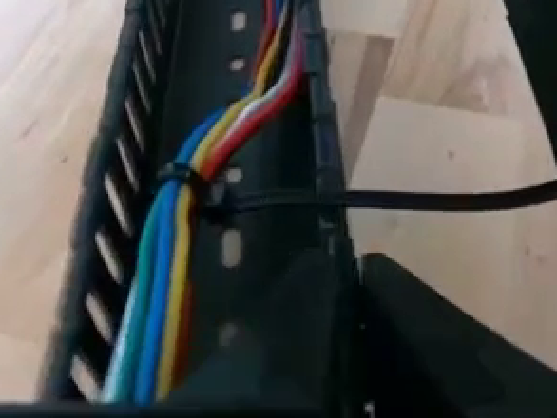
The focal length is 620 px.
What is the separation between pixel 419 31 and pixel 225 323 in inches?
5.39

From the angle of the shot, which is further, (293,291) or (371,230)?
(371,230)

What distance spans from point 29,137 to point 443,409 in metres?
0.167

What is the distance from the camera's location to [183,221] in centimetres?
12.5

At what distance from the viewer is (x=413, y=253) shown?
16.1cm

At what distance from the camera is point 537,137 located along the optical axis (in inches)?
7.26

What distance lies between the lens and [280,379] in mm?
63

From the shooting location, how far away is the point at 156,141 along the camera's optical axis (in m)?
0.170

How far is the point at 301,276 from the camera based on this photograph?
0.094 metres

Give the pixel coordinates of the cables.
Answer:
(181,263)

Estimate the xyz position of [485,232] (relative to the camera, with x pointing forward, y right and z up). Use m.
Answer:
(0.164, 0.056, -0.006)

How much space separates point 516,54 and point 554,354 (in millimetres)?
112

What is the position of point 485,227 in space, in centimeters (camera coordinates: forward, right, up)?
(16.5, 5.6, -0.5)

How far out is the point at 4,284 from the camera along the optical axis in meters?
0.162

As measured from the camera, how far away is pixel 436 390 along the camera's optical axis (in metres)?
0.067

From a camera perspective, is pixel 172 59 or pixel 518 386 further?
pixel 172 59

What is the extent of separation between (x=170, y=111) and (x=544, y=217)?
10.9 centimetres

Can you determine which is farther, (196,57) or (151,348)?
(196,57)
